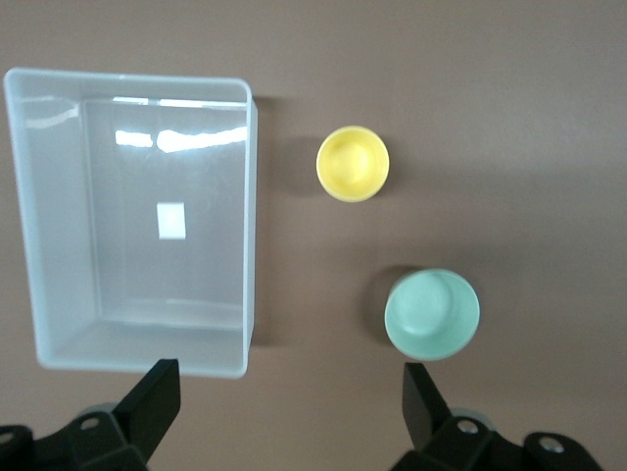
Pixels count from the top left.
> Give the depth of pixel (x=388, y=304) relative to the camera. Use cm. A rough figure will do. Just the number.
49
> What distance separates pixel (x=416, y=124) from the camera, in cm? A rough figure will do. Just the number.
47
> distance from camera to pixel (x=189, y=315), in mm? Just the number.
526
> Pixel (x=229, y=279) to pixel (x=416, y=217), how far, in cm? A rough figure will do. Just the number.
26
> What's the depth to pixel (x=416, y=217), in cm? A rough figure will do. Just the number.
50
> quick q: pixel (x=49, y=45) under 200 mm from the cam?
nope
